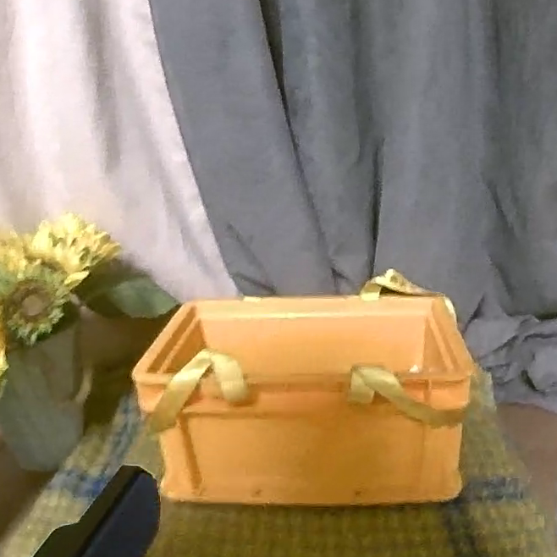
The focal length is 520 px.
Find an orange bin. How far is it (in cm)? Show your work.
Location: (352, 403)
Edge pixels: (140, 405), (468, 398)
Apparent size = √((468 - 140)² + (405 - 398)²) = 328 px
True size ≈ 27.4 cm
Depth = focal length · true size / apparent size = 520 · 27.4 / 328 = 43.4 cm
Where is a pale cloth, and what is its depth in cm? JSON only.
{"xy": [13, 90], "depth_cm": 47.3}
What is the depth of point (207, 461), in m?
0.449
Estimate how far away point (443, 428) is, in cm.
43.9
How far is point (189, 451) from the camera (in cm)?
44.0
